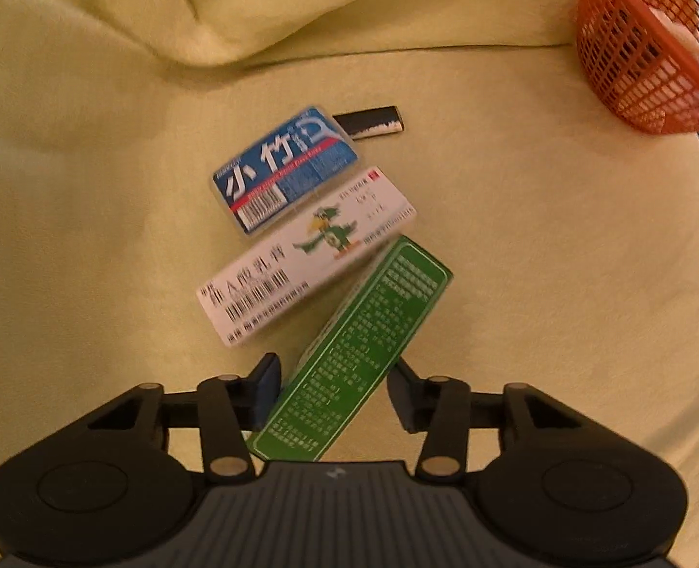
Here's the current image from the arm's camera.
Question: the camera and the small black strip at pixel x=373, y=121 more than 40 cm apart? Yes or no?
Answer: no

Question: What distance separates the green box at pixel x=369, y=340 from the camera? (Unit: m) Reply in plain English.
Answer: From where the picture was taken, the green box at pixel x=369, y=340 is about 0.132 m away.

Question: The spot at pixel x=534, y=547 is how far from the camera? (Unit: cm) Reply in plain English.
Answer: Looking through the camera, the spot at pixel x=534, y=547 is about 3.9 cm away.

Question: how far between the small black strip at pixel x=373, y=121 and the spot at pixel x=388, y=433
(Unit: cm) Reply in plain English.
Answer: A straight line from the small black strip at pixel x=373, y=121 to the spot at pixel x=388, y=433 would be 19.3 cm long.

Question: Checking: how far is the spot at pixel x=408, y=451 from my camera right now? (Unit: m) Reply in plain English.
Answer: From the lens, the spot at pixel x=408, y=451 is about 0.179 m away.

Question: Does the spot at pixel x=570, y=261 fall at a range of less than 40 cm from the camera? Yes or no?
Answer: yes

